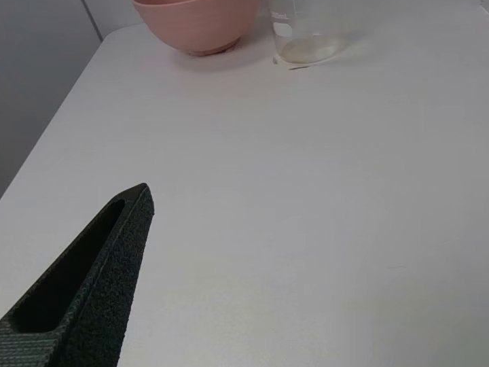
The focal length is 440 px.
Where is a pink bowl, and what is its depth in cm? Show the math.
Pixel: (196, 3)
Endpoints: (138, 11), (256, 11)
Size in the image = 256 - 138 = 118 px
Real size ≈ 12.8 cm
Distance = focal length × real size / size in the image = 440 × 12.8 / 118 = 47.7 cm
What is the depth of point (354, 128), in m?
0.36
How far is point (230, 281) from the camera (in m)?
0.27
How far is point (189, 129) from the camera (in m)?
0.40
